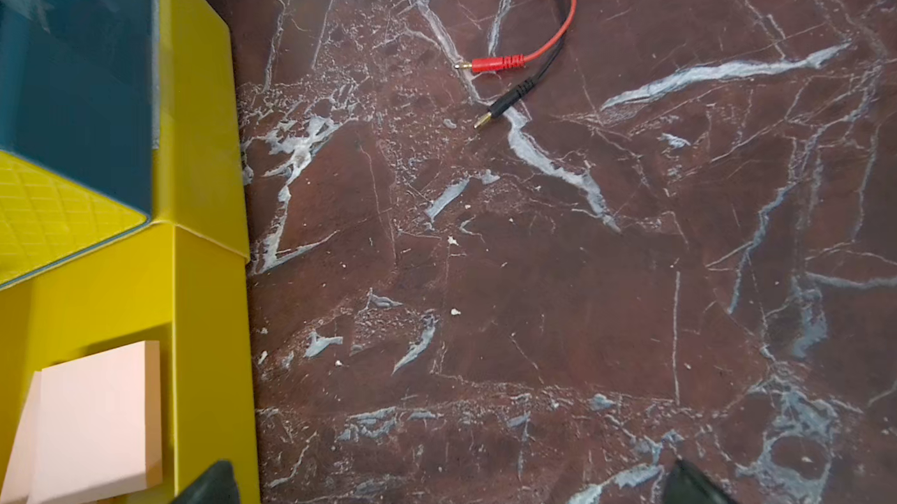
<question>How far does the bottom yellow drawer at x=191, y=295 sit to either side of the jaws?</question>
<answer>left: 5.4 inches</answer>
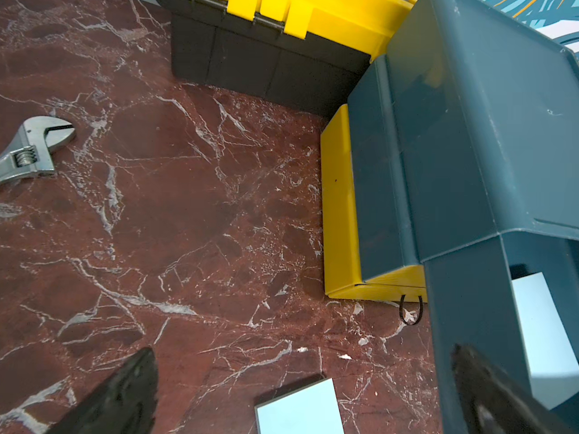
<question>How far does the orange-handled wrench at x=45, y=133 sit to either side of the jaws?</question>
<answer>left: 9.6 inches</answer>
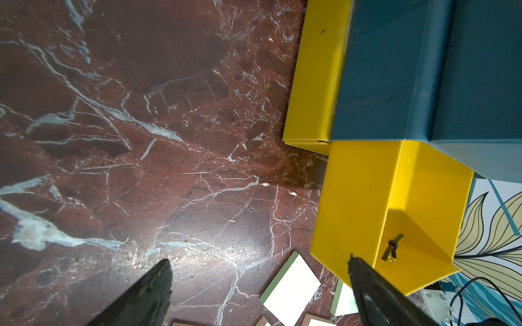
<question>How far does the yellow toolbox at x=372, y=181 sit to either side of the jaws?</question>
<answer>right: 3.3 inches</answer>
